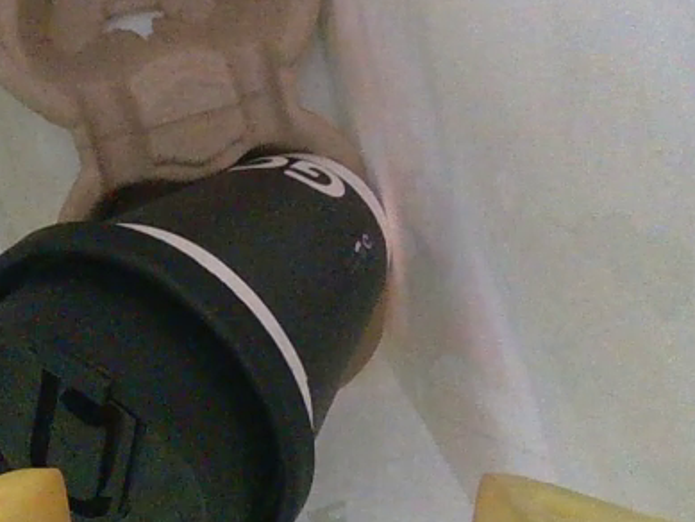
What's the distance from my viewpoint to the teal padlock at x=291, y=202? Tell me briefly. I don't see the teal padlock anywhere in the frame.
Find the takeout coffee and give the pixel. x=170, y=390
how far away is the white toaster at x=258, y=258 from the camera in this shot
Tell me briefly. I don't see a white toaster.
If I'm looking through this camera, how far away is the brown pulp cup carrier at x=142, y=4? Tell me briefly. Along the camera's viewing axis, the brown pulp cup carrier at x=142, y=4 is 203 mm out.
